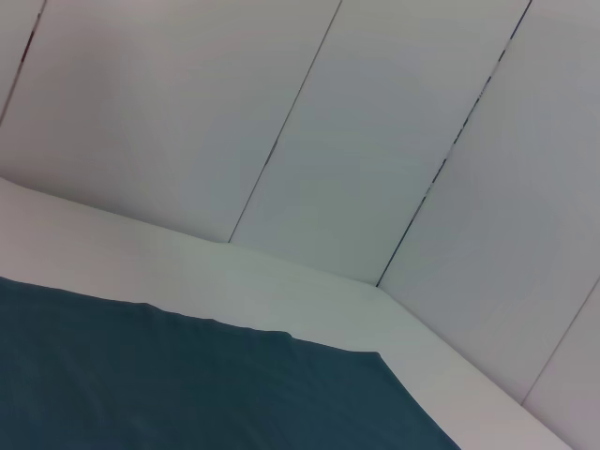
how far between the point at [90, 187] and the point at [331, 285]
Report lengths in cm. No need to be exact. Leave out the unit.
46

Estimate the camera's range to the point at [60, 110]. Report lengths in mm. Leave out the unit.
798

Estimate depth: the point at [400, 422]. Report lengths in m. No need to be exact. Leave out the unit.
0.65

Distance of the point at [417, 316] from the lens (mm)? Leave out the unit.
1139

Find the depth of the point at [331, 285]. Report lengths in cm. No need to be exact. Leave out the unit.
107

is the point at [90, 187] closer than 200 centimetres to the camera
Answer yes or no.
yes

